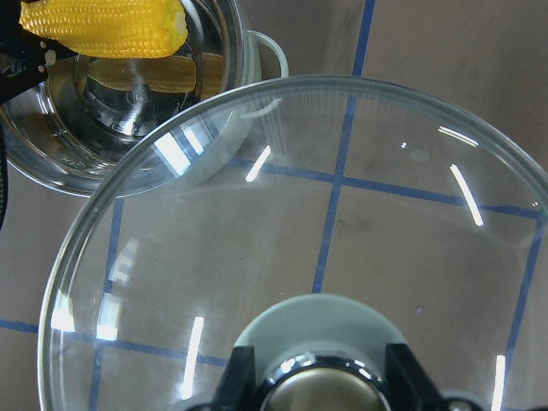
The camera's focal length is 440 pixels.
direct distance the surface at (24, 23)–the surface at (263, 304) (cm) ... 32.3
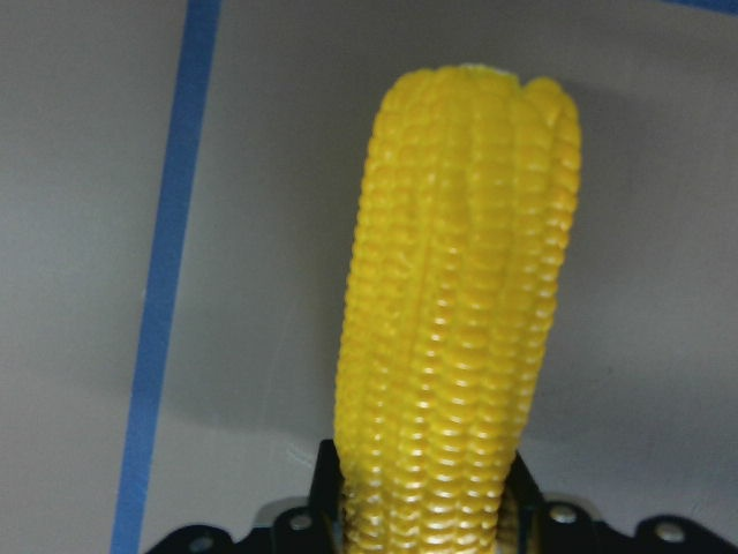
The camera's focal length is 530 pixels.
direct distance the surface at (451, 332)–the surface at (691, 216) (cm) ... 9.0
